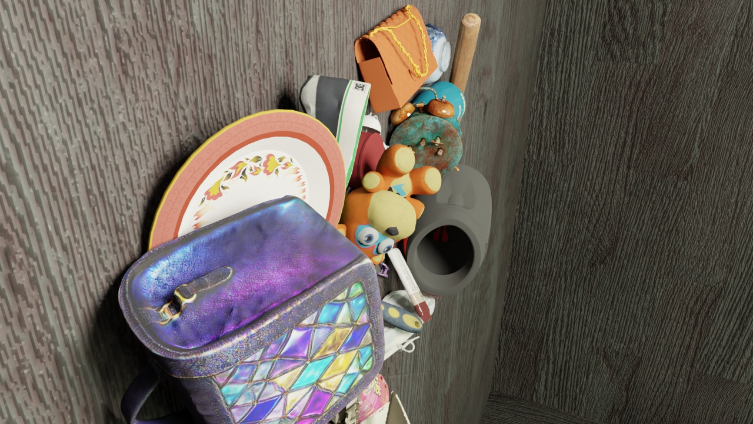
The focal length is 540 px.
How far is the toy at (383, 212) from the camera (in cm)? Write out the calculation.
Edges: (430, 166), (360, 249)
Actual size ≈ 14.6 cm
Size in the image = sqrt((430 - 360)^2 + (249 - 166)^2) = 109 px
Distance = focal length * actual size / size in the image = 540 * 14.6 / 109 = 72.3 cm
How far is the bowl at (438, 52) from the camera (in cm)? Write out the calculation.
Edges: (430, 23), (429, 84)
Actual size ≈ 11.2 cm
Size in the image = sqrt((430 - 429)^2 + (84 - 23)^2) = 61 px
Distance = focal length * actual size / size in the image = 540 * 11.2 / 61 = 99.1 cm
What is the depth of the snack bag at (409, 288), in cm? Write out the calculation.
Edges: (391, 248), (428, 320)
Actual size ≈ 15.0 cm
Size in the image = sqrt((428 - 391)^2 + (320 - 248)^2) = 81 px
Distance = focal length * actual size / size in the image = 540 * 15.0 / 81 = 100.0 cm
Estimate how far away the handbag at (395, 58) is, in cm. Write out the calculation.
Edges: (383, 21), (409, 100)
Actual size ≈ 12.3 cm
Size in the image = sqrt((409 - 383)^2 + (100 - 21)^2) = 83 px
Distance = focal length * actual size / size in the image = 540 * 12.3 / 83 = 80.0 cm
